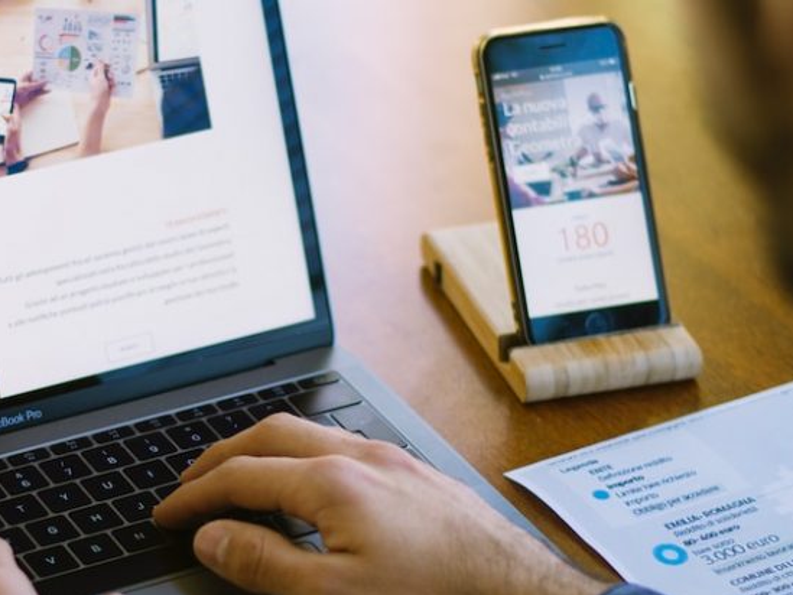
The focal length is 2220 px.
(1) Give me the depth of the wooden phone stand at pixel (546, 363). In inches, please.
Solution: 36.9
(2) Depth estimate for the smartphone at pixel (569, 179), please. In inches, please.
Solution: 37.5
(3) What's the distance from my viewpoint to the laptop keyboard at pixel (36, 506) in inches?
Solution: 34.1
